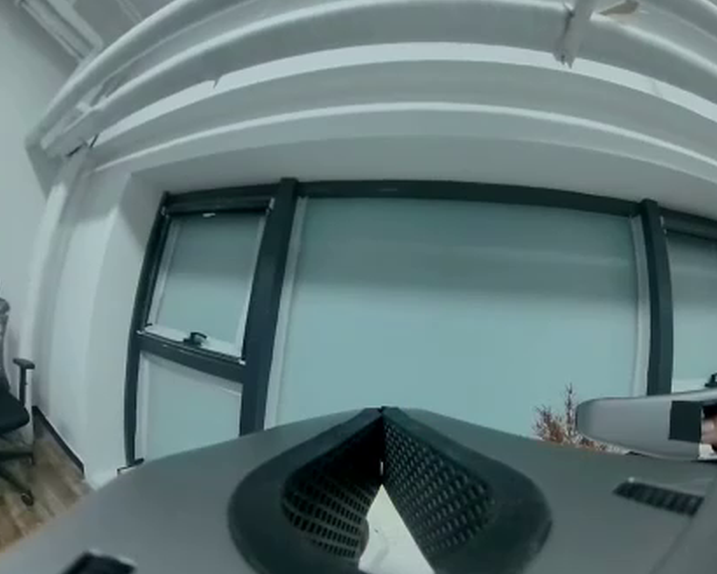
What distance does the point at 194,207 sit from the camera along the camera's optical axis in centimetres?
132.7

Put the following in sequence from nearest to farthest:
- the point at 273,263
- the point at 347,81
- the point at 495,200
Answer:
the point at 347,81 < the point at 495,200 < the point at 273,263

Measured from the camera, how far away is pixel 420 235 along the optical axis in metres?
1.046

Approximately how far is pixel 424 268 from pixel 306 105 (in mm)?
811

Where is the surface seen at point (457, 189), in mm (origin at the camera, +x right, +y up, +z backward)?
(396, 394, -980)

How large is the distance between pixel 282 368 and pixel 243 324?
277 millimetres

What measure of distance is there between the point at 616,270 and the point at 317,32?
138.4cm

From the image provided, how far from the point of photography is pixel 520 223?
3.062ft

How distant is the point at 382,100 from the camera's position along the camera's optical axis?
0.837 metres

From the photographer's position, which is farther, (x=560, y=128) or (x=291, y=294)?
(x=291, y=294)

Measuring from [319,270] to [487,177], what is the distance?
79.4cm

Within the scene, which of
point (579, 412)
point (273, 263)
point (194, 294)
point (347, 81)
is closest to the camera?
point (579, 412)

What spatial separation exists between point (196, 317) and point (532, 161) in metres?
1.658

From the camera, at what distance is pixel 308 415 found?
106.4cm

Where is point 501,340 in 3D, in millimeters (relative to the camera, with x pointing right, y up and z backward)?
(525, -204, -891)

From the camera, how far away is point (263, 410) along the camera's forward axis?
1079 mm

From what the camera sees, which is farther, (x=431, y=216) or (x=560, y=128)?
(x=431, y=216)

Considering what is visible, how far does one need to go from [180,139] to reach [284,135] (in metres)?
0.702

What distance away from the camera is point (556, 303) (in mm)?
847

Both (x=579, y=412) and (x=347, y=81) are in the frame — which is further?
(x=347, y=81)

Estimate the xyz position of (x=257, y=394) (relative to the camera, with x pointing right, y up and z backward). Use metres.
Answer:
(-0.424, -0.451, -1.048)

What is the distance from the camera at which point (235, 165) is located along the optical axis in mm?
1084

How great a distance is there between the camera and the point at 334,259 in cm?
113.6
